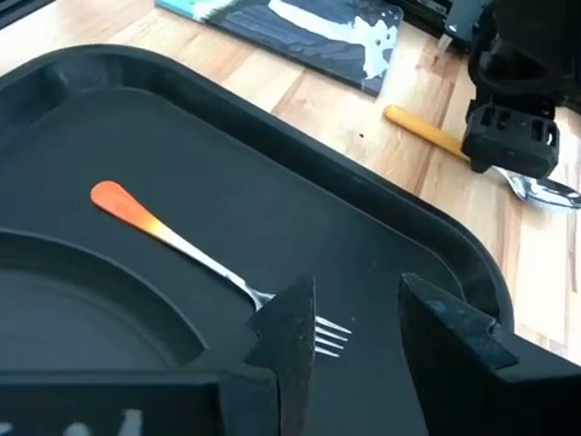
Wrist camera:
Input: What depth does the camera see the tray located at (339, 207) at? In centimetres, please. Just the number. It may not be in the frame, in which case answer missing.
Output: 28.1
